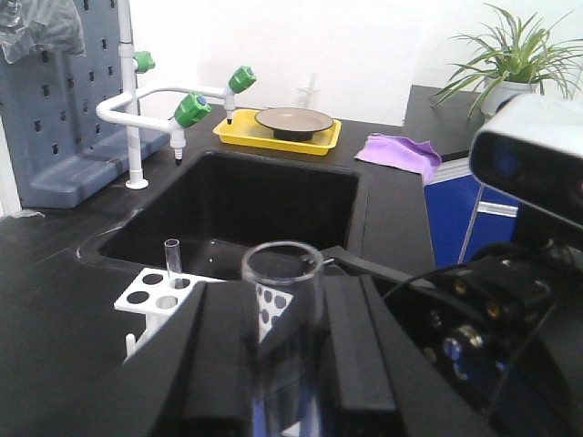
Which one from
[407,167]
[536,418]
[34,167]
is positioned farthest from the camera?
[407,167]

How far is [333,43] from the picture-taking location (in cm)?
140.1

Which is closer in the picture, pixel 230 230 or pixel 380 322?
pixel 380 322

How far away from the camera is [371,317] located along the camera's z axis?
10.3 centimetres

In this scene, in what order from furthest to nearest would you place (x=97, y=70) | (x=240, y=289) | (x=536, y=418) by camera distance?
(x=97, y=70) > (x=536, y=418) > (x=240, y=289)

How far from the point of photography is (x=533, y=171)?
0.611ft

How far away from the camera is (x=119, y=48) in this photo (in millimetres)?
795

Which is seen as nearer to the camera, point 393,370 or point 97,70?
point 393,370

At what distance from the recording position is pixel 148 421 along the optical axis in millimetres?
68

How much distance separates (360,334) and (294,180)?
0.972m

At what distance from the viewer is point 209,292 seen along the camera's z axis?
0.378ft

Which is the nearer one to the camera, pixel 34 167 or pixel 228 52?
pixel 34 167

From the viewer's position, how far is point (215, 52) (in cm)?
148.6

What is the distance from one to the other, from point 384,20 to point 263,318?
1.398m

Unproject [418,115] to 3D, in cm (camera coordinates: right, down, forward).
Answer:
(48.8, -29.6, 158.7)

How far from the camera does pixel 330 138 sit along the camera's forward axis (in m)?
1.249

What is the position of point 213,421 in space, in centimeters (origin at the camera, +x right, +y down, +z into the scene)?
(-1.2, 4.0, 8.0)

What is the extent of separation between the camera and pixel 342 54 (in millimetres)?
1411

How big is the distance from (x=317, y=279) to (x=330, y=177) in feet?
3.087

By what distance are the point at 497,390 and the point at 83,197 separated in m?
0.784

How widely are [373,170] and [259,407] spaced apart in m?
1.010

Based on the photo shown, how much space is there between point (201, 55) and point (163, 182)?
0.702 metres

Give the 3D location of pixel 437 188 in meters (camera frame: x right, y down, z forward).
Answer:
(0.482, -0.032, 1.377)
